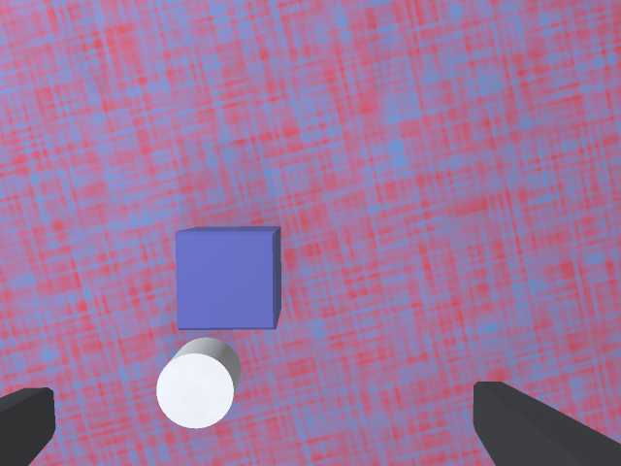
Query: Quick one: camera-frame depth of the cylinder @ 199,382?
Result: 17.2 centimetres
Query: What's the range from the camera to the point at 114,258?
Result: 18.8 centimetres
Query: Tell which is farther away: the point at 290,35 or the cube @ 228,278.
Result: the point at 290,35
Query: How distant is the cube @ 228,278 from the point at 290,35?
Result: 10.5 centimetres
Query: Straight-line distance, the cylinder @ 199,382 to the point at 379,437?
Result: 8.5 centimetres
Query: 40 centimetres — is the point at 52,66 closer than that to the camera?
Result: yes
